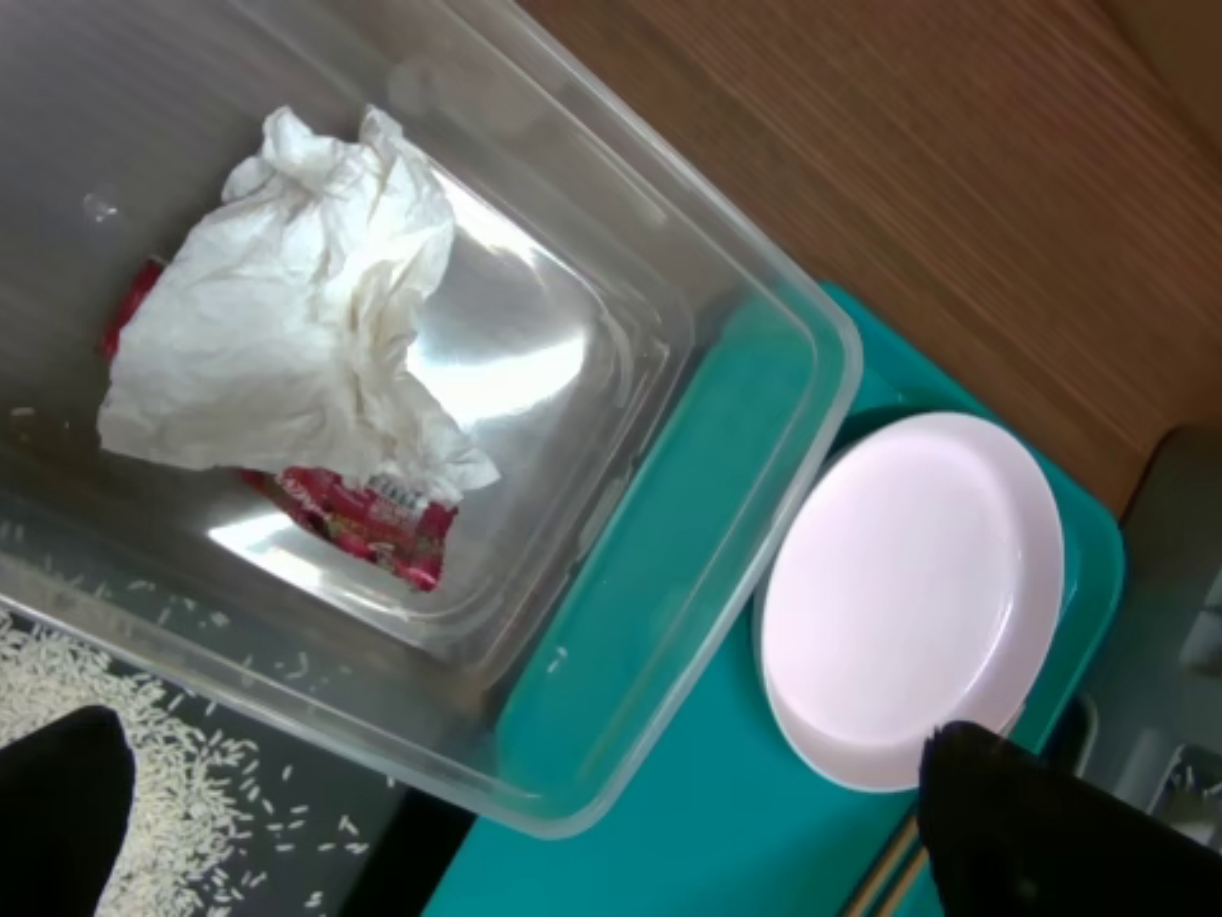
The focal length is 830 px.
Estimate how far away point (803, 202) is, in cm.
36.9
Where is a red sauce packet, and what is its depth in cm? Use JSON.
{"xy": [378, 520], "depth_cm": 27.5}
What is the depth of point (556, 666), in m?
0.35
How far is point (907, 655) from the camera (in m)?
0.42
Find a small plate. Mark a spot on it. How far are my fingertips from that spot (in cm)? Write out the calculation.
Where the fingertips would meet: pixel (524, 752), depth ~ 9.5 cm
Small plate: pixel (910, 599), depth ~ 41.6 cm
Ahead = object depth - fingertip depth = 41.6 - 9.5 = 32.1 cm
Right of the fingertips ~ 19.1 cm
Down from the fingertips ~ 3.7 cm
Total distance = sqrt(ahead**2 + right**2 + down**2) = sqrt(32.1**2 + 19.1**2 + 3.7**2) = 37.5 cm
